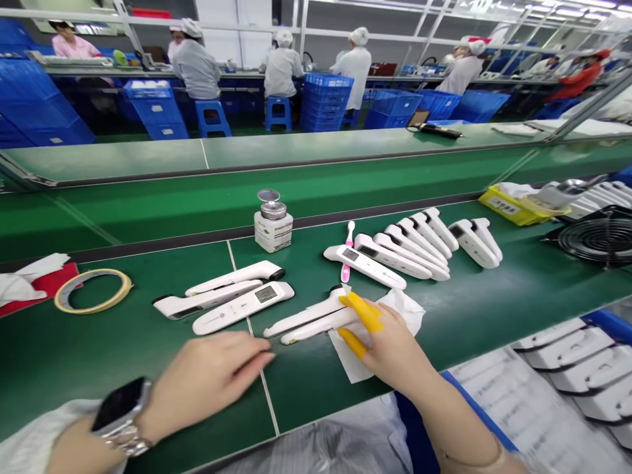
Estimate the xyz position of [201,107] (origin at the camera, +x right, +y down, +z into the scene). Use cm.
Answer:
(-117.3, -177.1, 197.9)

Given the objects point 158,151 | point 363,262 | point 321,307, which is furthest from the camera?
point 158,151

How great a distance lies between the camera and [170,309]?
25.4 centimetres

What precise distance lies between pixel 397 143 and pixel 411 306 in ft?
3.102

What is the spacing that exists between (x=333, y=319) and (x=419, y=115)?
12.988 ft

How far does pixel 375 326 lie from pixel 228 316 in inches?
7.46

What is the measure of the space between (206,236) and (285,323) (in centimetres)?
27.5

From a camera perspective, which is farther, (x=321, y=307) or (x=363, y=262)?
(x=363, y=262)

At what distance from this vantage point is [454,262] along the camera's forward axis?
458 millimetres

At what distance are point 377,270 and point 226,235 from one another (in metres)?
0.301

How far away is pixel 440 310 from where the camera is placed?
363 millimetres

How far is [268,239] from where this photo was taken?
1.118 ft

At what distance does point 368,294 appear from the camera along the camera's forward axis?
1.179 ft

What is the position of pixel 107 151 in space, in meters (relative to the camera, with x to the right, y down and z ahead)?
(-0.708, -0.388, 0.607)

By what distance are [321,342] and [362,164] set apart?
0.644 m

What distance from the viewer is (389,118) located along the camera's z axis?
3.066 meters

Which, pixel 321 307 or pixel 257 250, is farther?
pixel 257 250

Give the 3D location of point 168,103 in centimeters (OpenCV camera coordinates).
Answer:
(-145.4, -175.4, 185.5)

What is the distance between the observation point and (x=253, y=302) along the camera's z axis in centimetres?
28.2

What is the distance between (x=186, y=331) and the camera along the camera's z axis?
10.60 inches

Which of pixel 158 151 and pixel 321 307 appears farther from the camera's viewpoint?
pixel 158 151

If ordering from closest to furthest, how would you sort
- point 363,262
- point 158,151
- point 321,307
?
point 321,307
point 363,262
point 158,151

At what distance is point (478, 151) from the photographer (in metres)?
0.936
